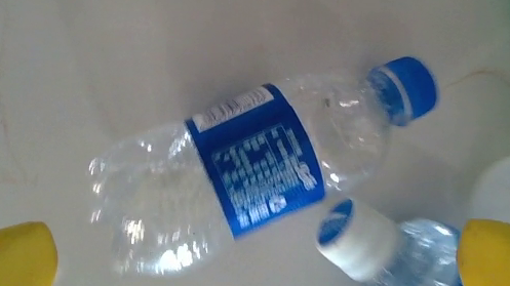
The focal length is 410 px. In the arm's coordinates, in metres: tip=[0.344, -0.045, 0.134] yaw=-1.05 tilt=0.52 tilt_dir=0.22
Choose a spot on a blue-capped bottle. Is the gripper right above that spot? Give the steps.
Blue-capped bottle: at (183, 188)
Going straight down, the gripper lands at: (230, 195)
Gap right in the image ~ -0.018 m
Gap up in the image ~ 0.003 m
Image right, in the arm's axes = (cos(yaw), sin(yaw)) = (cos(-1.05), sin(-1.05)) = (0.498, -0.867)
Image up, in the arm's axes = (-sin(yaw), cos(yaw)) = (0.867, 0.498)
Move = gap right * image right + gap up * image up = -0.018 * (0.498, -0.867) + 0.003 * (0.867, 0.498) = (-0.006, 0.017) m
New position = tip + move = (0.344, -0.045) + (-0.006, 0.017) = (0.338, -0.028) m
Distance to move = sqrt((-0.006)**2 + 0.017**2) = 0.018 m
Lined up (within 0.02 m)? 0.018 < 0.02, so yes
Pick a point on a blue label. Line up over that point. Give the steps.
Blue label: at (251, 139)
Going straight down, the gripper lands at: (230, 195)
Gap right in the image ~ 0.008 m
Gap up in the image ~ 0.021 m
Image right, in the arm's axes = (cos(yaw), sin(yaw)) = (cos(-1.05), sin(-1.05)) = (0.498, -0.867)
Image up, in the arm's axes = (-sin(yaw), cos(yaw)) = (0.867, 0.498)
Move = gap right * image right + gap up * image up = 0.008 * (0.498, -0.867) + 0.021 * (0.867, 0.498) = (0.022, 0.004) m
New position = tip + move = (0.344, -0.045) + (0.022, 0.004) = (0.366, -0.041) m
Distance to move = sqrt(0.022**2 + 0.004**2) = 0.022 m
Already lined up (within 0.02 m)? 0.022 >= 0.02, so no
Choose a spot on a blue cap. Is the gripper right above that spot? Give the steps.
Blue cap: at (404, 83)
Going straight down, the gripper lands at: (230, 195)
Gap right in the image ~ 0.082 m
Gap up in the image ~ 0.043 m
Image right, in the arm's axes = (cos(yaw), sin(yaw)) = (cos(-1.05), sin(-1.05)) = (0.498, -0.867)
Image up, in the arm's axes = (-sin(yaw), cos(yaw)) = (0.867, 0.498)
Move = gap right * image right + gap up * image up = 0.082 * (0.498, -0.867) + 0.043 * (0.867, 0.498) = (0.078, -0.050) m
New position = tip + move = (0.344, -0.045) + (0.078, -0.050) = (0.422, -0.095) m
Distance to move = sqrt(0.078**2 + (-0.050)**2) = 0.093 m
Lined up (within 0.02 m)? 0.093 >= 0.02, so no
